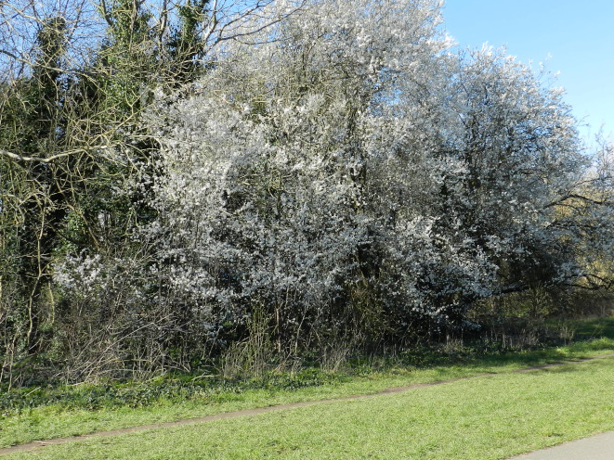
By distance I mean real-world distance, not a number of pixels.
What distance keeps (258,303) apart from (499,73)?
11458 mm

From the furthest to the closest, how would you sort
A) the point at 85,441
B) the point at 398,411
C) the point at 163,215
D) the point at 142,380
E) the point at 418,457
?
the point at 163,215 → the point at 142,380 → the point at 398,411 → the point at 85,441 → the point at 418,457

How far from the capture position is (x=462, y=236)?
18.5 meters

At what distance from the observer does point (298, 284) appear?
15.2 m

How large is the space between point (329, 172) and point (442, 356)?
19.8 feet

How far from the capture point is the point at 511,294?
899 inches

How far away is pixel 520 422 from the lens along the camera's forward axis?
857 centimetres

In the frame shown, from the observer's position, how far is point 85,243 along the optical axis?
1438 cm

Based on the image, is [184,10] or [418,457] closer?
[418,457]

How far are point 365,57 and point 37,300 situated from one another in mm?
10681

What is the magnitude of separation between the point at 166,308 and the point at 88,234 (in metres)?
2.84

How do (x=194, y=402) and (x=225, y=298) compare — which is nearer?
(x=194, y=402)

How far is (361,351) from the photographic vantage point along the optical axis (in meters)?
16.7

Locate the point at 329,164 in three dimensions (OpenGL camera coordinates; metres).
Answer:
(0.59, 1.73, -16.39)

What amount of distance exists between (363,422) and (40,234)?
8.75m

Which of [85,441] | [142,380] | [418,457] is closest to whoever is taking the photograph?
[418,457]

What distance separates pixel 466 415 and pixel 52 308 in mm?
8608

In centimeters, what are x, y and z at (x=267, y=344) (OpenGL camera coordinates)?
(-92, -264, -1437)

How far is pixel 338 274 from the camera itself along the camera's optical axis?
16.1 meters

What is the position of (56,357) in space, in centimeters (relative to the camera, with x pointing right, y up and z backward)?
(-496, -252, -1237)

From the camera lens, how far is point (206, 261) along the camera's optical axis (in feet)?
46.7

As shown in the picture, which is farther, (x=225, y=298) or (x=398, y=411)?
(x=225, y=298)

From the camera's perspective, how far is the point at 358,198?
56.6 feet
